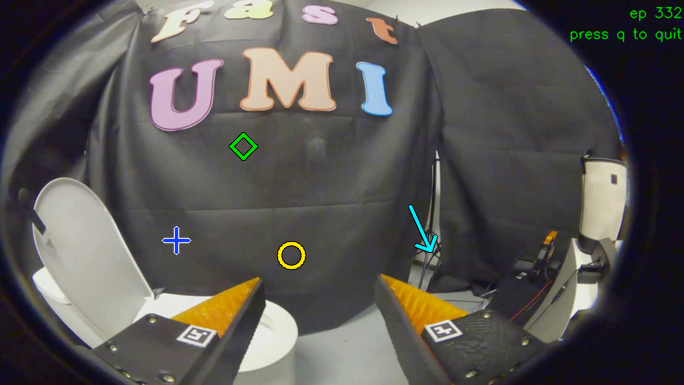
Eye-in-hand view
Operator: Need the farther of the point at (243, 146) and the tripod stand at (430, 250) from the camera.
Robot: My answer is the tripod stand at (430, 250).
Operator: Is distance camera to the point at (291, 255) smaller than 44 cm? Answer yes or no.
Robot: no
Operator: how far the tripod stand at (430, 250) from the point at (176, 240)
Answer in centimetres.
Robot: Estimated: 123.0 cm.
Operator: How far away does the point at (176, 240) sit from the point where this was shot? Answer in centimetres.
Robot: Approximately 61.4 cm.
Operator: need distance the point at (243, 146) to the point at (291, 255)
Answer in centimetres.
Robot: About 50.2 cm apart.
